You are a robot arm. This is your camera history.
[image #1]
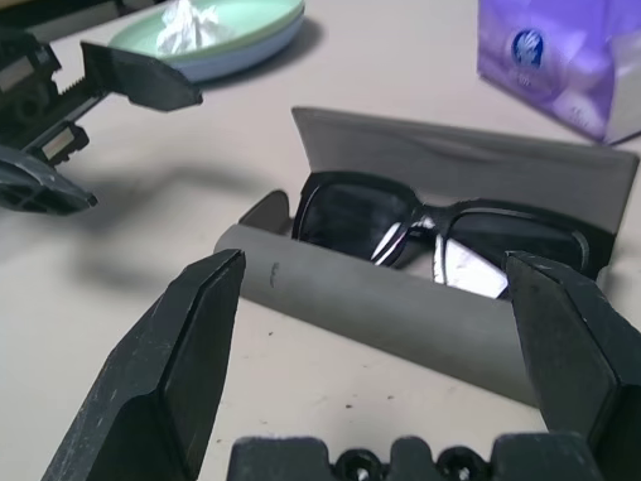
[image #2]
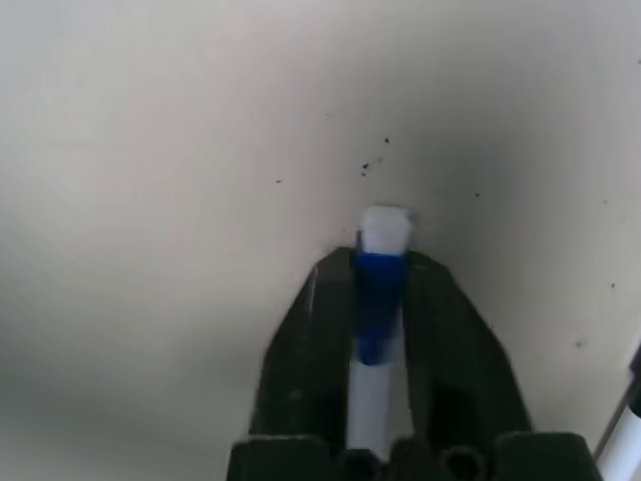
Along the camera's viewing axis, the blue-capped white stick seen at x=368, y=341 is 0.127 m out.
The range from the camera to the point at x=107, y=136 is 0.107 m.
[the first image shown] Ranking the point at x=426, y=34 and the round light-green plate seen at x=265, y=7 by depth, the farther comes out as the round light-green plate seen at x=265, y=7.
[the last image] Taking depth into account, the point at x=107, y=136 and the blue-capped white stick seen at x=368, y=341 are 0.078 m apart.
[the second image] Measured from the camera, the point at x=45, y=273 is 0.123 m away.
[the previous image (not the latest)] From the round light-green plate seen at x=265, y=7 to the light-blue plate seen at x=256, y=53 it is 0.130 m.
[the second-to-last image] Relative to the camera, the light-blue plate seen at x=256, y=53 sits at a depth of 0.409 m.
